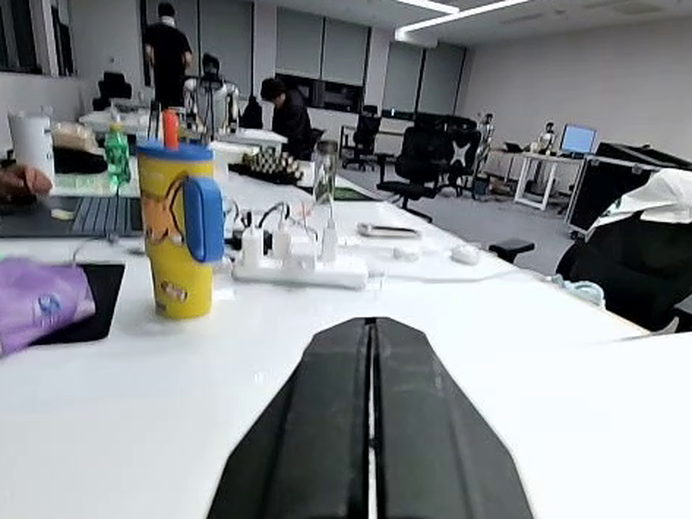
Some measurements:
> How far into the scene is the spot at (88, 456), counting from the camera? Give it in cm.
about 33.7 centimeters
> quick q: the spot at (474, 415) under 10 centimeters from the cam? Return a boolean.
true
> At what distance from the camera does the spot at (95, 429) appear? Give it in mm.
about 367 millimeters
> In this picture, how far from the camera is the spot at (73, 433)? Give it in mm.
about 361 millimeters
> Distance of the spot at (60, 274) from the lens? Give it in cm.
about 52.0 centimeters
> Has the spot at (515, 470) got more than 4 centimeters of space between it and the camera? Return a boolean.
true
